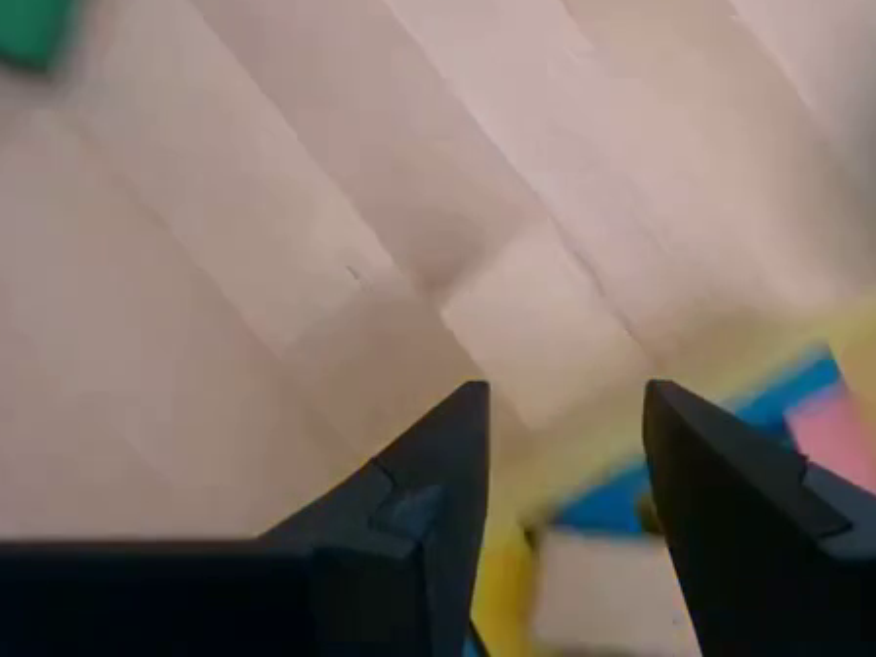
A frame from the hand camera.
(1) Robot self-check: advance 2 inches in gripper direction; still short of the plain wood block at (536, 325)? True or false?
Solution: True
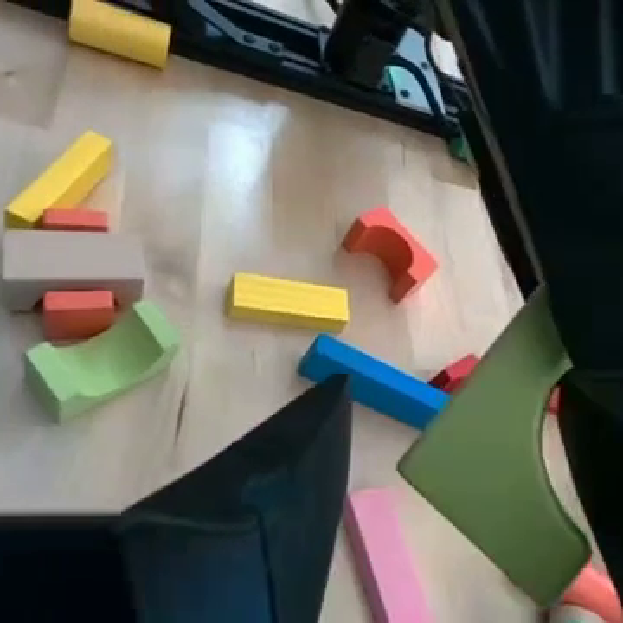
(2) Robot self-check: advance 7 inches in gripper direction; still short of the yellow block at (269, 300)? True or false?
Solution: True
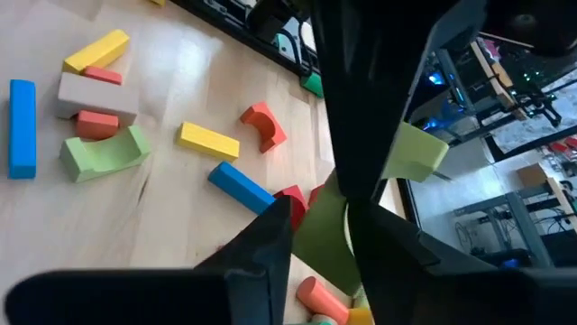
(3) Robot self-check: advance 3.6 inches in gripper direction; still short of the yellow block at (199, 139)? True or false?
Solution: True
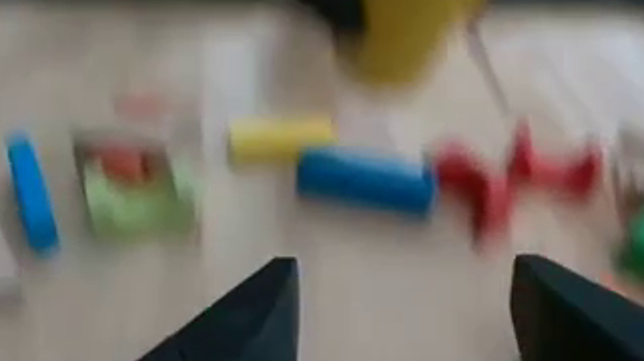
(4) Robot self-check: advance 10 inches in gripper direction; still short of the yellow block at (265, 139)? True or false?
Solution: True
